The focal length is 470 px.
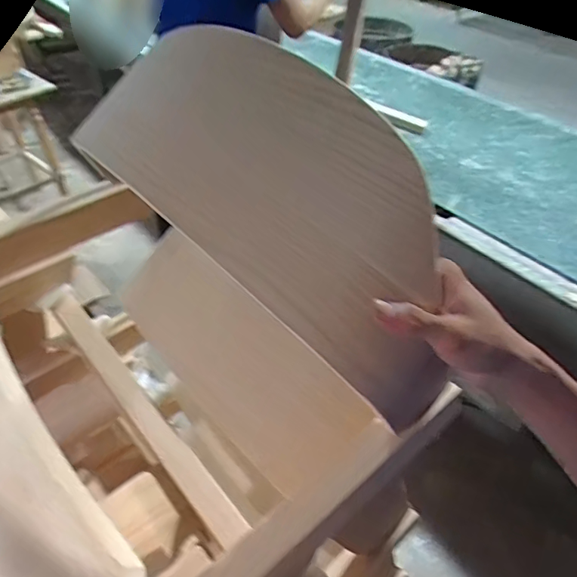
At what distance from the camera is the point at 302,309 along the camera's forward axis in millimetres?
315

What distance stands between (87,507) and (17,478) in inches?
2.38

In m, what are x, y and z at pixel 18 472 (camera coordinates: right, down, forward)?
(-0.213, 0.145, 0.368)

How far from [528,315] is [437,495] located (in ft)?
2.10

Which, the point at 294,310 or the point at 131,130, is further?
the point at 131,130

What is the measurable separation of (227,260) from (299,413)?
0.639ft

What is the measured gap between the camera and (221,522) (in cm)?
43.3

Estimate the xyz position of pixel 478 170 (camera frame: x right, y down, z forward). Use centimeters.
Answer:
(59.8, -37.2, 147.0)

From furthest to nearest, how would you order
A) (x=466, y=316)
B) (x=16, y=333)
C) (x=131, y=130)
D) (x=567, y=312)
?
(x=567, y=312)
(x=16, y=333)
(x=131, y=130)
(x=466, y=316)

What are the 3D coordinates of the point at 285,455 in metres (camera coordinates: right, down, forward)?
(-0.003, 0.160, 0.449)

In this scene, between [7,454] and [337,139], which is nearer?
[337,139]

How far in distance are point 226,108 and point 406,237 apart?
0.601 feet

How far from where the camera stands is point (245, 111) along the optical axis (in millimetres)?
370

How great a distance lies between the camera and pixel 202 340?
52.7 centimetres

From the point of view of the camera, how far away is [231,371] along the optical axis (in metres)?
0.50

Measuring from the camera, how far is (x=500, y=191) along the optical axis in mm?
1376

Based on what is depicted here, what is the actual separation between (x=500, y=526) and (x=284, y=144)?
1475 mm

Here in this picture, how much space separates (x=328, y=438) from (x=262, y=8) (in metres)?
1.45

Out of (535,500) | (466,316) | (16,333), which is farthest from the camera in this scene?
(535,500)

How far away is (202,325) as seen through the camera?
1.758 ft

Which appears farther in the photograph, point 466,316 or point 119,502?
point 119,502

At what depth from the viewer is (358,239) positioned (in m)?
0.31

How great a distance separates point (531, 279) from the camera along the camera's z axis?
1137 mm
